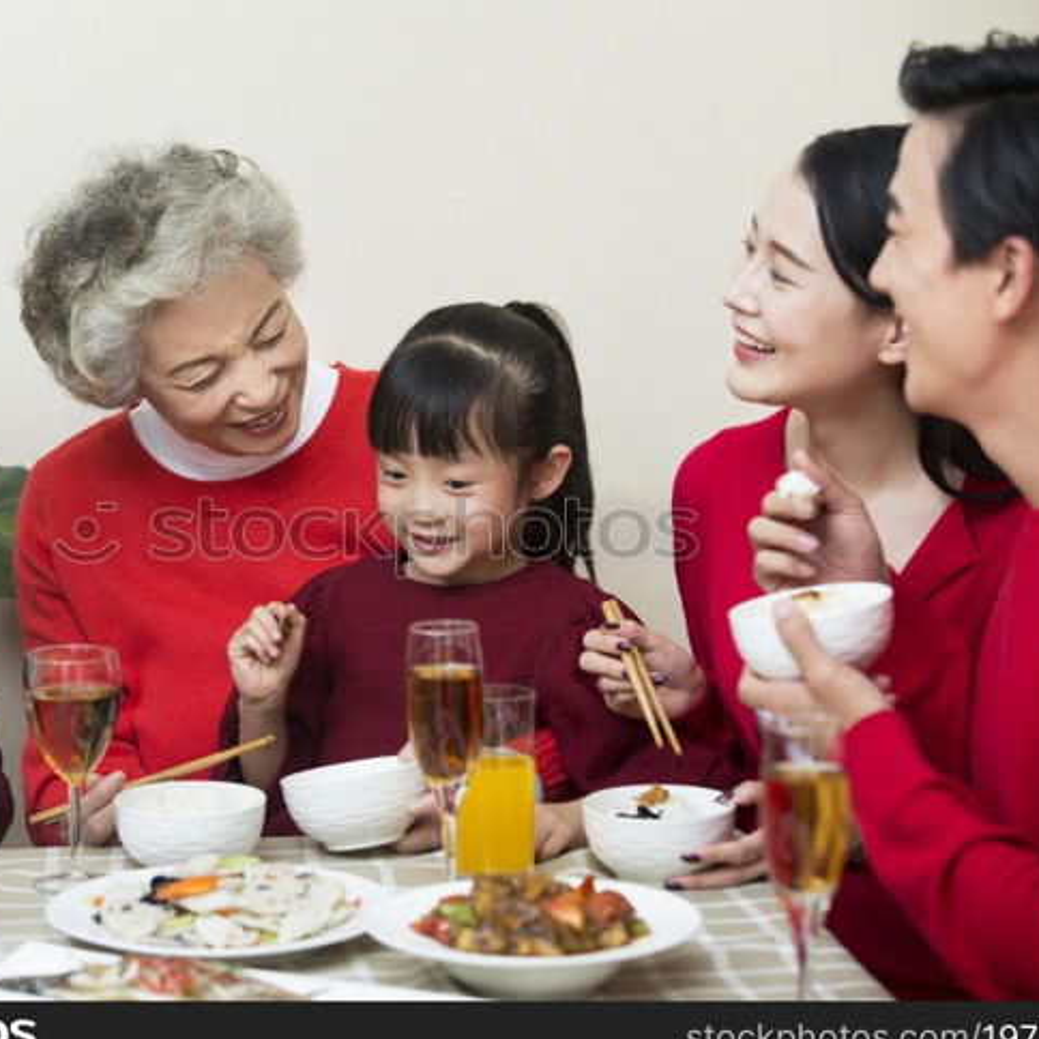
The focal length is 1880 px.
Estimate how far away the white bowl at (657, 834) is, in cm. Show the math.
Endpoints: (583, 826), (734, 826)
Real size ~ 14.1 cm
Apparent size = 734 - 583 = 151 px
Distance = focal length * real size / apparent size = 1880 * 14.1 / 151 = 175.5 cm
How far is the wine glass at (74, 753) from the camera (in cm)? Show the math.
Endpoints: (68, 643), (68, 886)
Real size ~ 22.9 cm
Apparent size = 886 - 643 = 243 px
Distance = focal length * real size / apparent size = 1880 * 22.9 / 243 = 177.2 cm
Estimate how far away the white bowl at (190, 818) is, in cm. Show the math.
Endpoints: (116, 830), (267, 810)
Real size ~ 14.7 cm
Apparent size = sqrt((267 - 116)**2 + (830 - 810)**2) = 152 px
Distance = focal length * real size / apparent size = 1880 * 14.7 / 152 = 181.8 cm
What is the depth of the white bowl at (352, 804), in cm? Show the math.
Endpoints: (288, 813), (424, 787)
Real size ~ 13.7 cm
Apparent size = sqrt((424 - 288)**2 + (813 - 787)**2) = 138 px
Distance = focal length * real size / apparent size = 1880 * 13.7 / 138 = 186.6 cm
